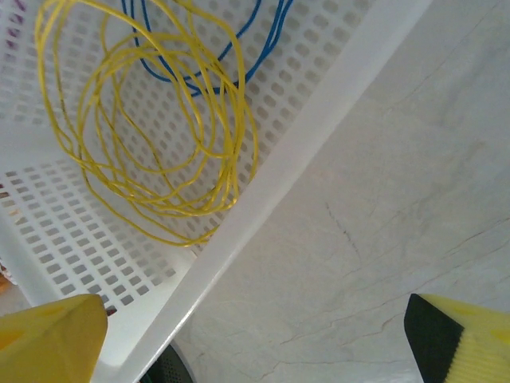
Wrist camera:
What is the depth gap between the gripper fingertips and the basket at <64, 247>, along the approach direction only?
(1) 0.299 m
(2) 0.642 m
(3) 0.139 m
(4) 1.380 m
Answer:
3
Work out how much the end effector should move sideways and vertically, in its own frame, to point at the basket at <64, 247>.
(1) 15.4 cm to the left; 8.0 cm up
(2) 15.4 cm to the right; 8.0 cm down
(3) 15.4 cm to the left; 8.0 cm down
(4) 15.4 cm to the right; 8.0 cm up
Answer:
3
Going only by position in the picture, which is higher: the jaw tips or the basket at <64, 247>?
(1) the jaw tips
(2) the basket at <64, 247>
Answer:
2
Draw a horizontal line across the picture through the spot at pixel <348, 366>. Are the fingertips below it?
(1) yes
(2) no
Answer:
2
